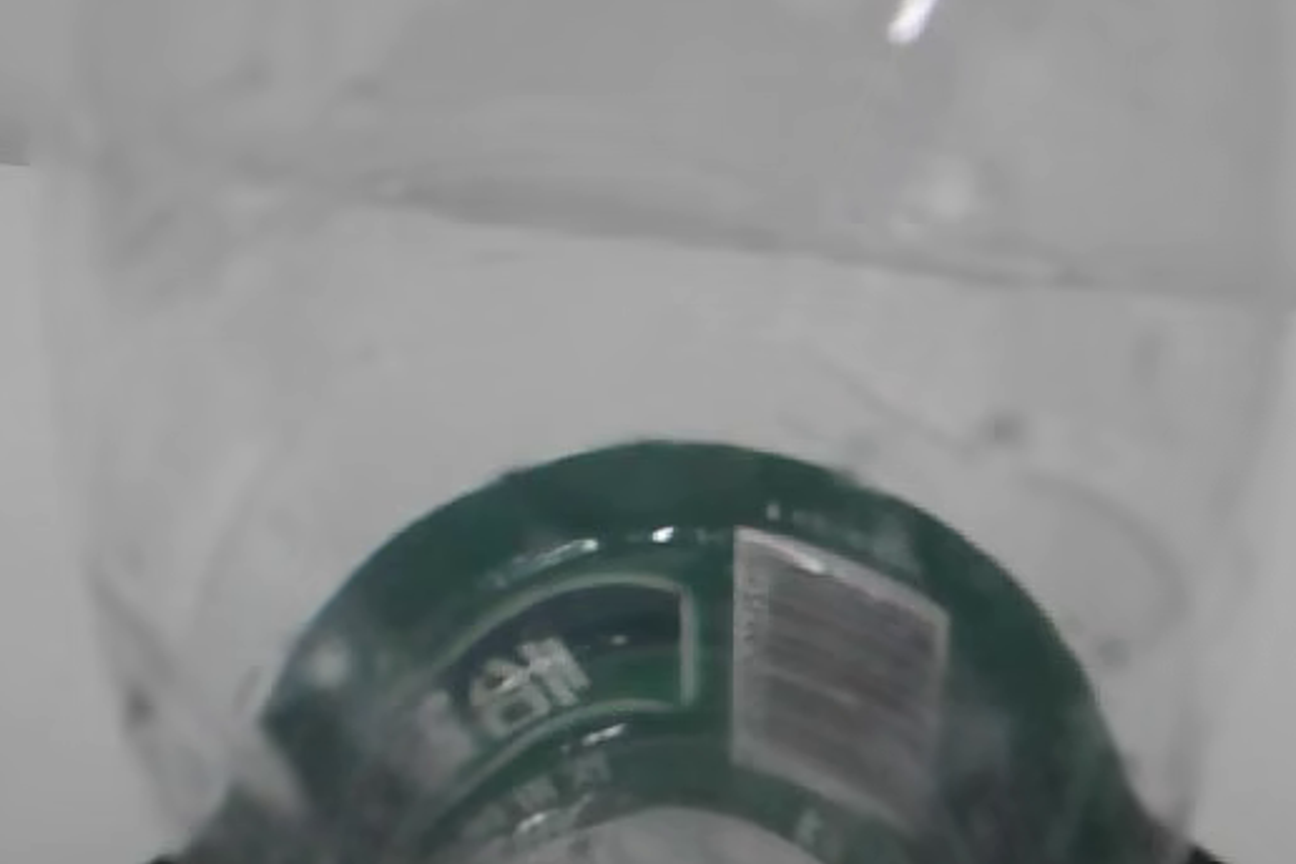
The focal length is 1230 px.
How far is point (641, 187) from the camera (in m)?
0.383
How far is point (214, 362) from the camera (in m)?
0.296
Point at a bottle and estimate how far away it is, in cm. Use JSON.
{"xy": [669, 365], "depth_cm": 31.4}
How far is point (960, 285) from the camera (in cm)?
36.1
